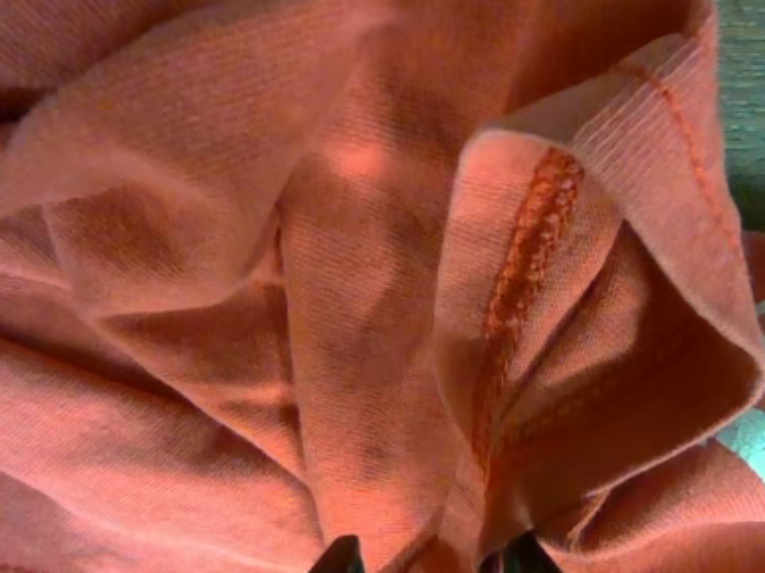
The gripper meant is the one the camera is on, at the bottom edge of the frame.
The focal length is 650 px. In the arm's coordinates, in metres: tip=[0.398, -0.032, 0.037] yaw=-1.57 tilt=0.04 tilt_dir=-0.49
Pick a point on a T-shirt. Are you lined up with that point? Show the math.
T-shirt: pixel (290, 272)
Where the gripper would land: (433, 454)
Gap right in the image ≈ -0.025 m
Gap up in the image ≈ 0.035 m
Image right, in the arm's axes = (cos(yaw), sin(yaw)) = (cos(-1.57), sin(-1.57)) = (0.001, -1.000)
Image up, in the arm's axes = (-sin(yaw), cos(yaw)) = (1.000, 0.001)
Move = gap right × image right + gap up × image up = -0.025 × (0.001, -1.000) + 0.035 × (1.000, 0.001) = (0.035, 0.025) m
Target = tip + move = (0.398, -0.032) + (0.035, 0.025) = (0.433, -0.007) m
Length of the move = √(0.035² + 0.025²) = 0.043 m
Lined up (within 0.02 m)? 0.043 ≥ 0.02, so no
